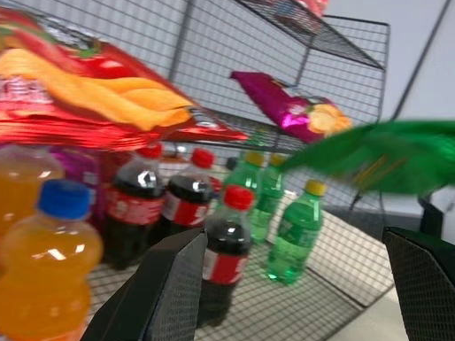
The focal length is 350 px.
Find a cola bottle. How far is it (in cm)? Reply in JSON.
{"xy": [134, 196], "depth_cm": 36.1}
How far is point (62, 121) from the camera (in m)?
0.14
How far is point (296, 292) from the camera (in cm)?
50.3
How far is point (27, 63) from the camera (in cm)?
14.1
